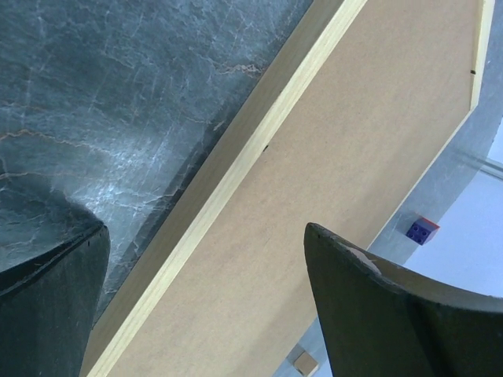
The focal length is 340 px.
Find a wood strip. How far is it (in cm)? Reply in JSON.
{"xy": [329, 16], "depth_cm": 15.2}
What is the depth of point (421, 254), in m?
0.85
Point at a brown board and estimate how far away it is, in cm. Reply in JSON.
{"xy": [366, 131], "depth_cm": 25.2}
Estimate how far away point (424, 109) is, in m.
0.31
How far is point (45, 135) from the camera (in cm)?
11.3
